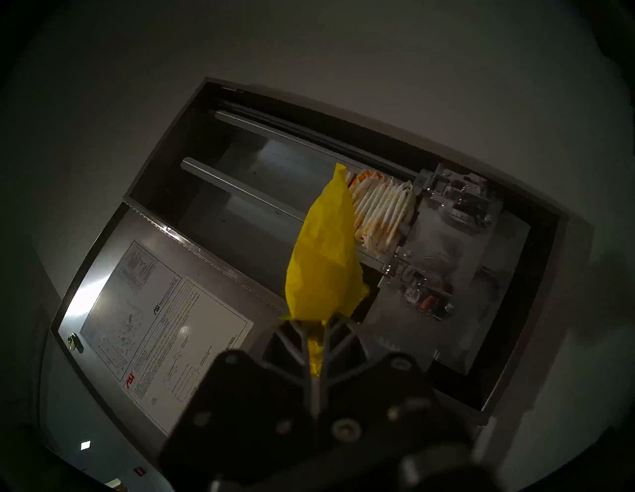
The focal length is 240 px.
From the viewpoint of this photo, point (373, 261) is 32 centimeters away.
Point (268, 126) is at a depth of 42 centimeters.
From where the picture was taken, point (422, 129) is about 38 centimeters away.
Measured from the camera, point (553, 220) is 27 centimeters away.
